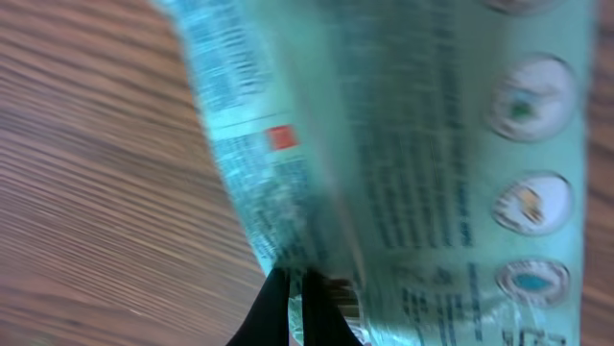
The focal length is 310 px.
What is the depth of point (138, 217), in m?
0.12
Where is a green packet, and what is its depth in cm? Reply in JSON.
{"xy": [393, 107], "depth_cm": 7.4}
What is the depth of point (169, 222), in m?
0.12
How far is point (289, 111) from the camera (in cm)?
8.0
